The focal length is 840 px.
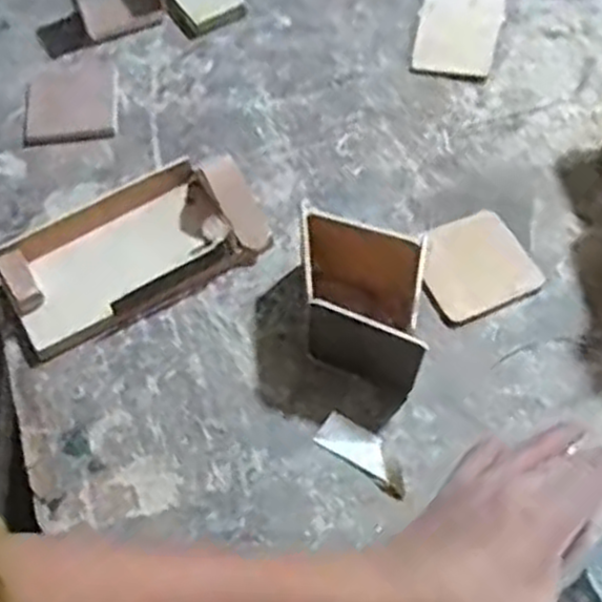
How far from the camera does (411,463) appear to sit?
483mm

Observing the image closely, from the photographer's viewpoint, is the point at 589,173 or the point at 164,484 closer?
the point at 164,484

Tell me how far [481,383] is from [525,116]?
21.6 cm

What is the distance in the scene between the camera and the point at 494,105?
0.62 m

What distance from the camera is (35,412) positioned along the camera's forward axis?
1.640 feet

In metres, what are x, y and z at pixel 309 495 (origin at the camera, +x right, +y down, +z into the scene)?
(0.004, 0.112, 0.472)

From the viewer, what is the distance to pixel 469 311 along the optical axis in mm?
530

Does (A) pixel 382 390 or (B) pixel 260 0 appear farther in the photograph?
(B) pixel 260 0

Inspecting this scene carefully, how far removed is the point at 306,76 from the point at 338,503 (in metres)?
0.33

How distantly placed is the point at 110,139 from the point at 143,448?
0.800 ft

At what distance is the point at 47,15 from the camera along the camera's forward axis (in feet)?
2.24

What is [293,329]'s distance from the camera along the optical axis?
52.7 cm

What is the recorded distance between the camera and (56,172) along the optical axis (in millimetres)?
606

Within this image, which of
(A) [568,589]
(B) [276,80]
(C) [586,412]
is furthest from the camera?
(B) [276,80]

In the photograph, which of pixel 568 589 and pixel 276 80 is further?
pixel 276 80

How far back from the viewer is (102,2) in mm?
677

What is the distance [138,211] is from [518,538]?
324mm

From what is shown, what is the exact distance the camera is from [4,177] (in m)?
0.60

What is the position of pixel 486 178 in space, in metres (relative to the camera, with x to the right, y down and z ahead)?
(0.126, -0.082, 0.590)

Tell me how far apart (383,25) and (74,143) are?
0.838 feet

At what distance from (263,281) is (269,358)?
5.7cm

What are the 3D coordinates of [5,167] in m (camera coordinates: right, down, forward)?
(-0.216, -0.096, 0.607)

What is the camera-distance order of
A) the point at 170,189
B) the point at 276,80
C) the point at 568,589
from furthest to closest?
the point at 276,80
the point at 170,189
the point at 568,589
